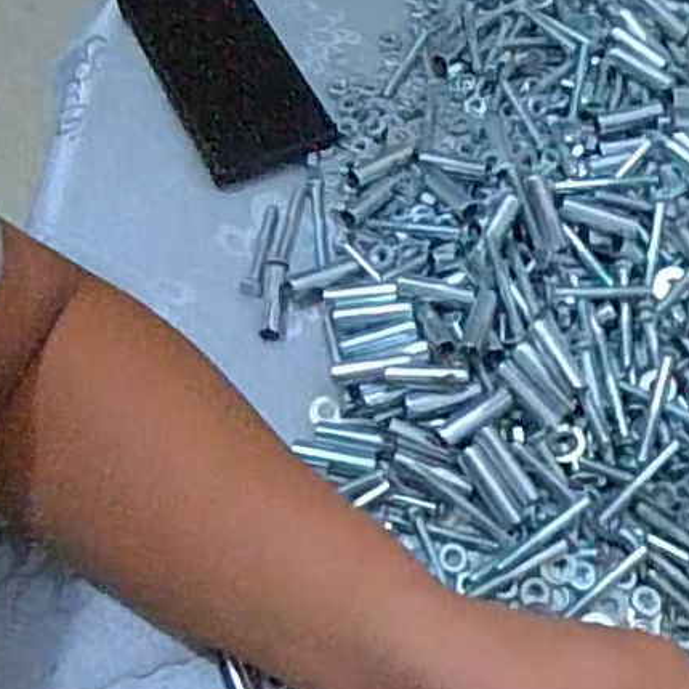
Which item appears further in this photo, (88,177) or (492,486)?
(88,177)

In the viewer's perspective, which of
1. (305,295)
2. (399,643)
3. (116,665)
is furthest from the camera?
(305,295)

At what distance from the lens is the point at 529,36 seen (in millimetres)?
545

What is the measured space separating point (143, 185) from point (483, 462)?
0.793 feet

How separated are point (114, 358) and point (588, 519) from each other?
0.218 meters

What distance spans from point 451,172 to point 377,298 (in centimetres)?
8.5

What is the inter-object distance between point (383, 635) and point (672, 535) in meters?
0.163

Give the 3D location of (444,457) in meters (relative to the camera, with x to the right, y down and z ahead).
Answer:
(0.046, 0.051, 0.427)

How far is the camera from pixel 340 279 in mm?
479

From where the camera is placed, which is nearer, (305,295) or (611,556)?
(611,556)

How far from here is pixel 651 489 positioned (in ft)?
1.374

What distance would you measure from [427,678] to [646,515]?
6.17 inches

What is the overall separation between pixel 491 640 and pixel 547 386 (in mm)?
155

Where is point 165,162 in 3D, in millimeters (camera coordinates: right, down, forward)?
(-100, -102, 524)

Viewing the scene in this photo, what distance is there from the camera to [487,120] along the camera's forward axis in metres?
0.528

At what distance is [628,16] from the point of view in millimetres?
549

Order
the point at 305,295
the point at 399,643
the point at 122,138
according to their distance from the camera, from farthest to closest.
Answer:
the point at 122,138 > the point at 305,295 > the point at 399,643

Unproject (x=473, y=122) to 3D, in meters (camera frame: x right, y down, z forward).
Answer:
(0.074, -0.128, 0.530)

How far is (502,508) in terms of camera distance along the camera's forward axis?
0.421 m

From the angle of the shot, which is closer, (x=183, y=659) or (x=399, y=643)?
(x=399, y=643)

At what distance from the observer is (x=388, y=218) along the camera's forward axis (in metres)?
0.495

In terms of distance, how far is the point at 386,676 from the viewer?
318 millimetres

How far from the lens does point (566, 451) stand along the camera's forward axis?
0.430 m
